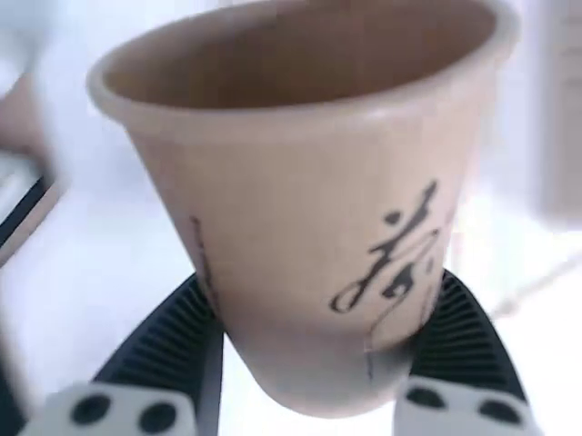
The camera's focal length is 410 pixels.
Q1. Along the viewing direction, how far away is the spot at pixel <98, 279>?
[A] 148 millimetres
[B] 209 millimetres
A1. [B] 209 millimetres

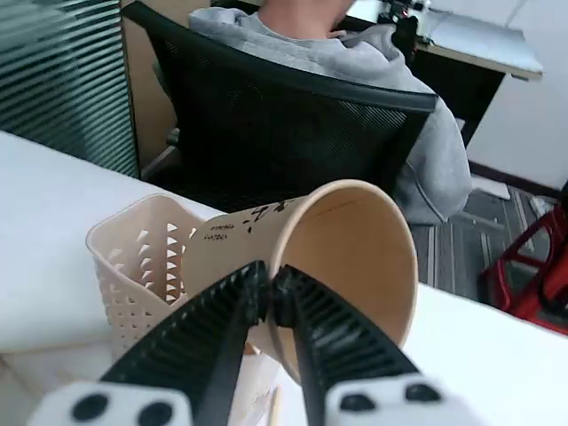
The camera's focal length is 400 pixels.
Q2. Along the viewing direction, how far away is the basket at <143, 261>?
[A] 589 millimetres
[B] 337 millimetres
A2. [B] 337 millimetres

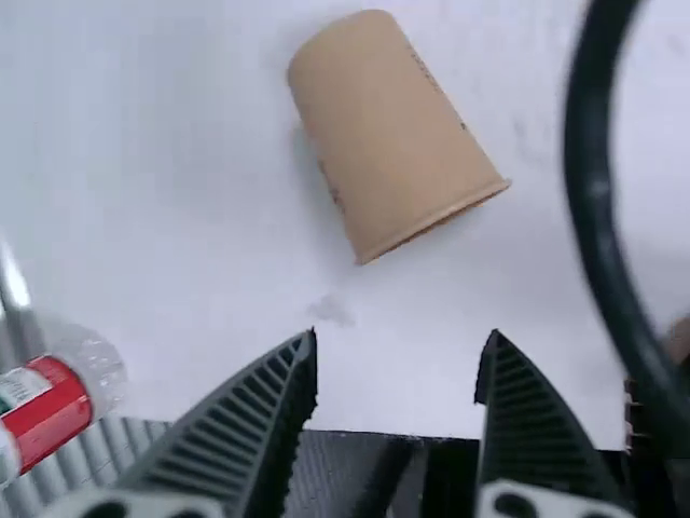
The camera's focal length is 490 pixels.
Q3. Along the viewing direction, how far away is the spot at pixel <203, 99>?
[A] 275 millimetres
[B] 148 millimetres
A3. [A] 275 millimetres

